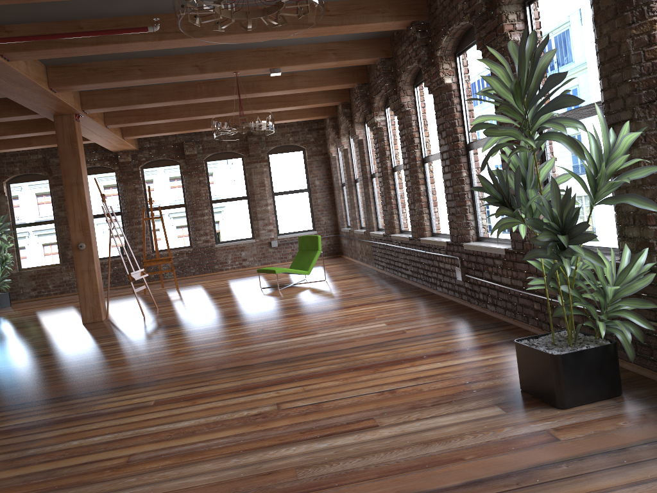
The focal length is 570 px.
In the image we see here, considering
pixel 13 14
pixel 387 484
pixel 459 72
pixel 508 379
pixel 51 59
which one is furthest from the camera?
pixel 51 59

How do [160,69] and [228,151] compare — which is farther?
[228,151]

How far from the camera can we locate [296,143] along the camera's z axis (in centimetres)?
1366

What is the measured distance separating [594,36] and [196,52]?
16.3 feet

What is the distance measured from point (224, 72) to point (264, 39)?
398cm

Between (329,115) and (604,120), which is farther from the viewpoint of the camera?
(329,115)

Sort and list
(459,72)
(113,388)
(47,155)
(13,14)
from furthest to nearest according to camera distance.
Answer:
(47,155)
(459,72)
(13,14)
(113,388)

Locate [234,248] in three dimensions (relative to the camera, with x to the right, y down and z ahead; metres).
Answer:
(-2.23, 0.68, 13.49)

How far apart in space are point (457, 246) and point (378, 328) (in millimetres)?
1376

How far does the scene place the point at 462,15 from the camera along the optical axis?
17.3ft

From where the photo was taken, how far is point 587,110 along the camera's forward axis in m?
3.97

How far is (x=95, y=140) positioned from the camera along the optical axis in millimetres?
10920

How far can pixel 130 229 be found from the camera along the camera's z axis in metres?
13.1

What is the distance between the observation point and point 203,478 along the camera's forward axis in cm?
285

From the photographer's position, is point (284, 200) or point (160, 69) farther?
point (284, 200)

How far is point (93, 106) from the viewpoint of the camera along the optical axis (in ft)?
27.5

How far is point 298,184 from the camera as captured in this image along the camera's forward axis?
45.6 ft

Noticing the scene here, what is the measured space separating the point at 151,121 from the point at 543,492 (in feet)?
29.6

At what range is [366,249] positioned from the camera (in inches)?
434

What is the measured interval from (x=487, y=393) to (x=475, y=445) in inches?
28.3

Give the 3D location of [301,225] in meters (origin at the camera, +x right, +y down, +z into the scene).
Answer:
(-0.67, 0.13, 13.89)

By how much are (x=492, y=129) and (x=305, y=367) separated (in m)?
2.53

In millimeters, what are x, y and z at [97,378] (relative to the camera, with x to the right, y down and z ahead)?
(-2072, 1421, 5106)
